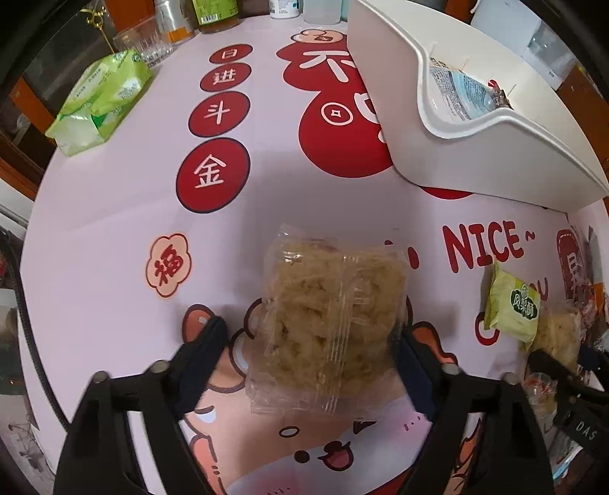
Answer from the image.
- pixel column 253, row 139 depth value: 15.3 centimeters
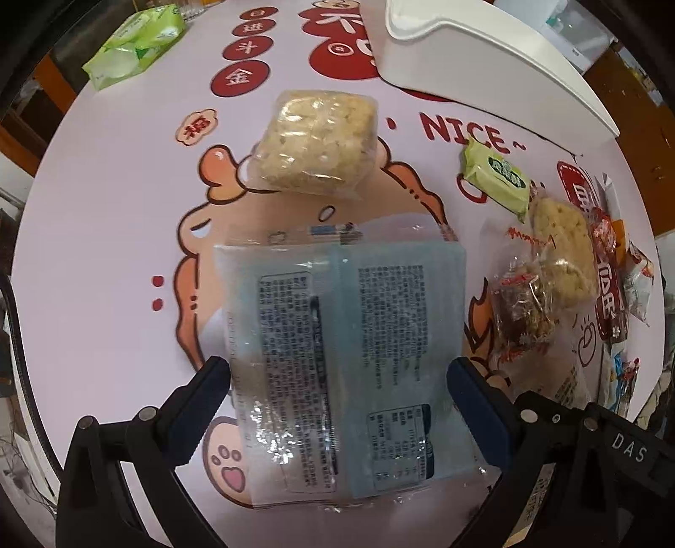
- pixel column 243, row 317 depth value: 11.4 centimeters
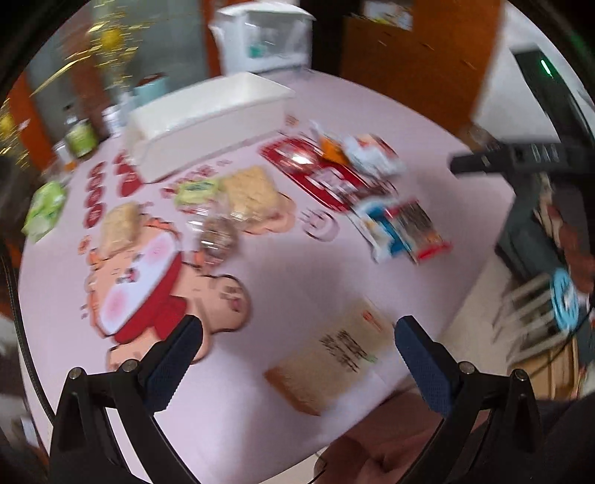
- pixel column 233, row 275 depth value: 25.0 centimeters
